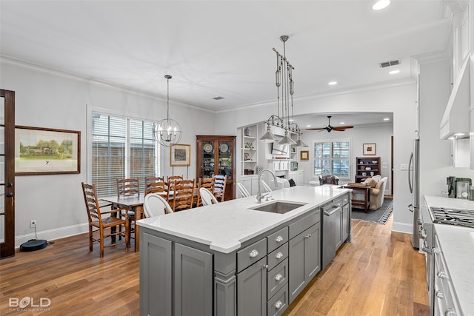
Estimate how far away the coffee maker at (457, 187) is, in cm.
307.0
